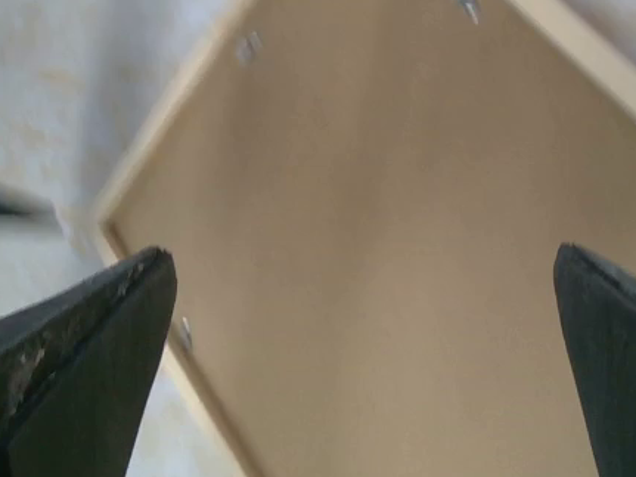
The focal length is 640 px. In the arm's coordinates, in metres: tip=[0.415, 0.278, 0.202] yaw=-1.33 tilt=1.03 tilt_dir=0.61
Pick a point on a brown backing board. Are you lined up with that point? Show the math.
Brown backing board: at (365, 173)
Where the gripper would land if lowered straight down: (565, 233)
Error right in the image ≈ -0.113 m
Error up in the image ≈ 0.031 m
Image right, in the arm's axes = (cos(yaw), sin(yaw)) = (cos(-1.33), sin(-1.33)) = (0.238, -0.971)
Image up, in the arm's axes = (-sin(yaw), cos(yaw)) = (0.971, 0.238)
Move = error right × image right + error up × image up = -0.113 × (0.238, -0.971) + 0.031 × (0.971, 0.238) = (0.003, 0.117) m
Target = tip + move = (0.415, 0.278) + (0.003, 0.117) = (0.418, 0.395) m
Distance to move = √(0.003² + 0.117²) = 0.117 m
Lined up (within 0.02 m)? 0.117 ≥ 0.02, so no
